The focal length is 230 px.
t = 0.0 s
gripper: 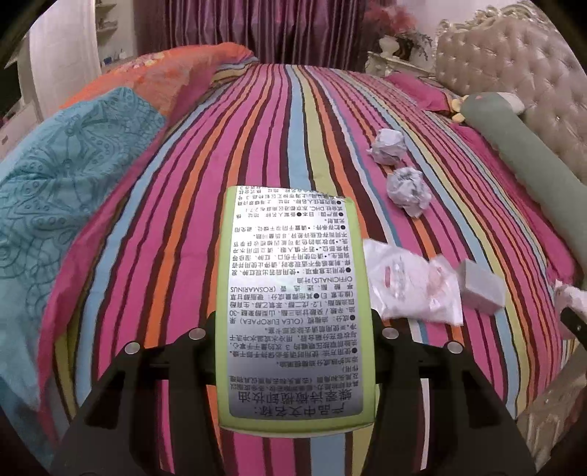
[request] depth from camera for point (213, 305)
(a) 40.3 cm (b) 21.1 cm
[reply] b
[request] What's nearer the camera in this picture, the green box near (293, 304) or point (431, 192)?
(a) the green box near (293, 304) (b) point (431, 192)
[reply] a
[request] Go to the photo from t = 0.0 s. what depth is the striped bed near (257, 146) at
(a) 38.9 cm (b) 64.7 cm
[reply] a
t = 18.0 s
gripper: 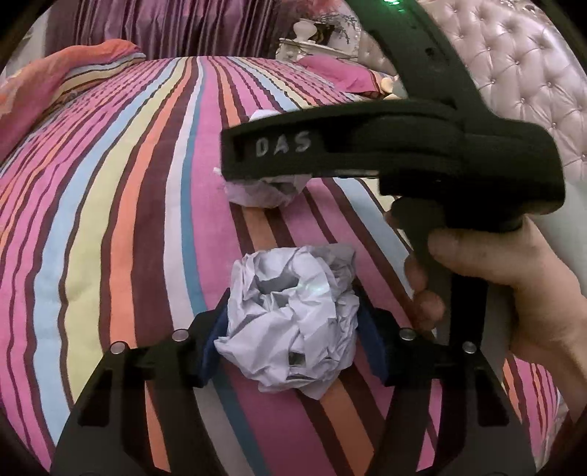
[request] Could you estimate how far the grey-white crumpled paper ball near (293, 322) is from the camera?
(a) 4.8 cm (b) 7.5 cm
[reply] b
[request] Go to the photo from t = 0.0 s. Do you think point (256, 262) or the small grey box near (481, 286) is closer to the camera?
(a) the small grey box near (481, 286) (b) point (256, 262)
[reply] b
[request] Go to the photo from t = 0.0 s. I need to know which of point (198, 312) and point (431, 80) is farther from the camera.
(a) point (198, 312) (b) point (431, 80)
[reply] b
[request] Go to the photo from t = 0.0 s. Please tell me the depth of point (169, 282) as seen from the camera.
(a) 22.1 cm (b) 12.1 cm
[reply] a
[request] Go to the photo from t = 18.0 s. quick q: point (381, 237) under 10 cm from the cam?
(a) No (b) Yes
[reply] a
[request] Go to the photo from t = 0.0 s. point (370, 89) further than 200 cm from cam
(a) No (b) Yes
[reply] a
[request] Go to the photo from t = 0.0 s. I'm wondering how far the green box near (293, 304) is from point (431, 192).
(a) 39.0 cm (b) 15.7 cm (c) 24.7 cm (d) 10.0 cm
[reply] a
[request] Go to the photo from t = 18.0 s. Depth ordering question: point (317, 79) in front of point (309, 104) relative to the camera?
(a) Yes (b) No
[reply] b
